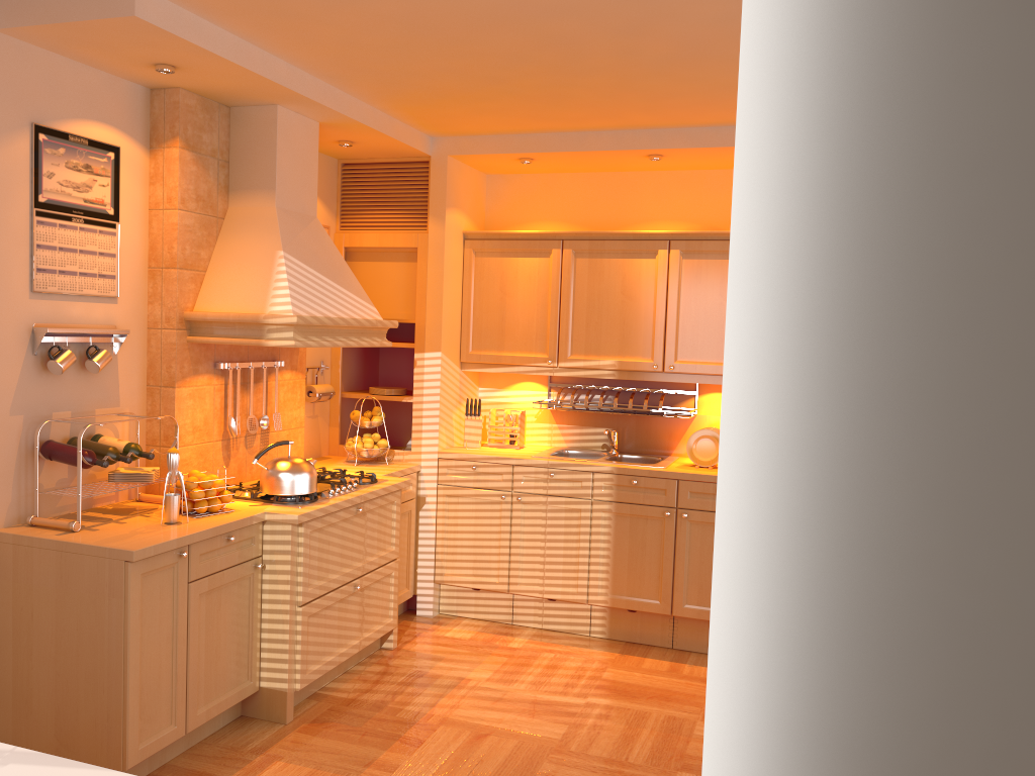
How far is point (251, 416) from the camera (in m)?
4.208
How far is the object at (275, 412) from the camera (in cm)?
440.5
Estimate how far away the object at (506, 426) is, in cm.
534.8
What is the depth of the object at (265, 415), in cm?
431.1
